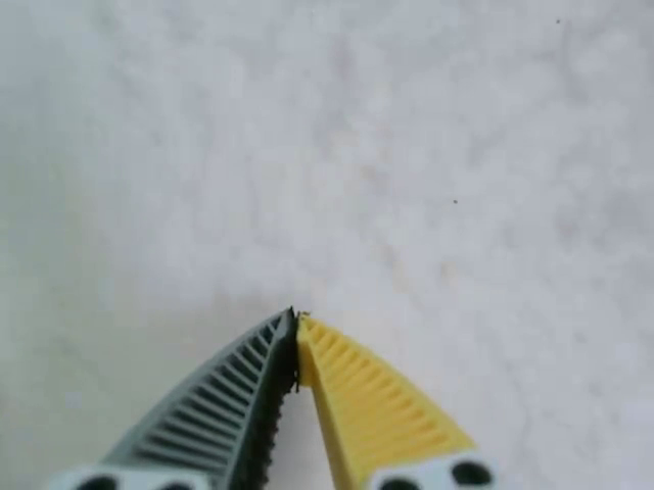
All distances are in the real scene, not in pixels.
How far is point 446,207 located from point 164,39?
0.337 ft

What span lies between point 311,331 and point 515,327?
0.060 metres

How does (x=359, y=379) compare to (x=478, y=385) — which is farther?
(x=478, y=385)

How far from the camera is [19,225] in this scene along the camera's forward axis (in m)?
0.143

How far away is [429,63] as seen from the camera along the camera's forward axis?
0.461 feet

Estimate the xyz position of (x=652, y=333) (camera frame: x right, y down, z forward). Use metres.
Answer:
(0.091, 0.024, 0.129)

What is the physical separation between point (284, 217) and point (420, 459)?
0.081 metres

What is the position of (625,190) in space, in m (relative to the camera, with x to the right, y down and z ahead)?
(0.086, -0.016, 0.133)

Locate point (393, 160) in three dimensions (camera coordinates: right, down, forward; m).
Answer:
(0.020, -0.026, 0.138)

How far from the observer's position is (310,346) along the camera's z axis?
11.0 cm

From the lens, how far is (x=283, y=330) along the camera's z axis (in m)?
0.116

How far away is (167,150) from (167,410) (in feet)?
0.279

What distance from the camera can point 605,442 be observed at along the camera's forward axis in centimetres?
12.7

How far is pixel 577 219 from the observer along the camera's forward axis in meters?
0.133

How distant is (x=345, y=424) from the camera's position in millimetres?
87

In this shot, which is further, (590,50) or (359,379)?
(590,50)

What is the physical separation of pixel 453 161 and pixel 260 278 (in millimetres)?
67

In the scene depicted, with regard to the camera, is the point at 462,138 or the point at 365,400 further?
the point at 462,138

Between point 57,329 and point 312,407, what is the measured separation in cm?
8.0

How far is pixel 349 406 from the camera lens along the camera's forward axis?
0.299ft

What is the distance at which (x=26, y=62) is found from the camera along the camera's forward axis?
0.149 meters
